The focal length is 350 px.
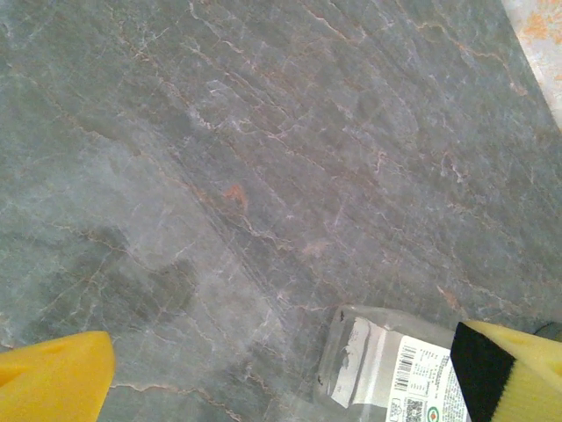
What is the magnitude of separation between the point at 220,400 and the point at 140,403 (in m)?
0.05

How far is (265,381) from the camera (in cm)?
24.4

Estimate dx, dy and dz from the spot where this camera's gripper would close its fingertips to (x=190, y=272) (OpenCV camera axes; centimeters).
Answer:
(-5.8, 0.5, 13.4)

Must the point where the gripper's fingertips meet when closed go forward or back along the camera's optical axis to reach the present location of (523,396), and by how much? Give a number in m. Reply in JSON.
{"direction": "back", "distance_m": 0.027}

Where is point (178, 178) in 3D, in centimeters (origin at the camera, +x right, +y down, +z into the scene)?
(-6.5, -2.2, 22.9)

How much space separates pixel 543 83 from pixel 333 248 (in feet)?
1.29

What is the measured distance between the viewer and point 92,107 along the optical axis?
209 mm

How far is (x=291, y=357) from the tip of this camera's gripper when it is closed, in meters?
0.18

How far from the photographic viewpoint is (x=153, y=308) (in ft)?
0.71

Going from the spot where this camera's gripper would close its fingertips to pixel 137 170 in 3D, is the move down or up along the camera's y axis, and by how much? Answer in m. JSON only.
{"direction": "up", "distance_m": 0.061}

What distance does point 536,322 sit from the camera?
39.9 centimetres

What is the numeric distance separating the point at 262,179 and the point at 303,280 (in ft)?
0.27

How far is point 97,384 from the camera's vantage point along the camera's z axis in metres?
0.09

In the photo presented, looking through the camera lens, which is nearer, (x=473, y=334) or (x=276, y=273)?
(x=473, y=334)

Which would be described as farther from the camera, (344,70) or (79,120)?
(344,70)

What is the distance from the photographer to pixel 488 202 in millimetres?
376

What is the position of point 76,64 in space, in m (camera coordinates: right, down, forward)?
(-0.121, -0.089, 0.207)

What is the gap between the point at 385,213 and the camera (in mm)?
308

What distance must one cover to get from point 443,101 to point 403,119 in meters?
0.06

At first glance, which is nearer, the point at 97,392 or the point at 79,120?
the point at 97,392

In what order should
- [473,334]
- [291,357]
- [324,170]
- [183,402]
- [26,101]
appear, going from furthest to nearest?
[324,170] > [291,357] > [183,402] > [26,101] > [473,334]

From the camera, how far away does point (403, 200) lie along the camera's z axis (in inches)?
12.55

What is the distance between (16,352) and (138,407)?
0.16m

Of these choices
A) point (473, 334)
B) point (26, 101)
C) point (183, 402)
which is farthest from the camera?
point (183, 402)

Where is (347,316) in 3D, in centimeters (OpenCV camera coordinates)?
(5.2, 7.7, 25.6)

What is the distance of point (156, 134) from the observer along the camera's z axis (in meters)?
0.23

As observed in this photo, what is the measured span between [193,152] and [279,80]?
3.65 inches
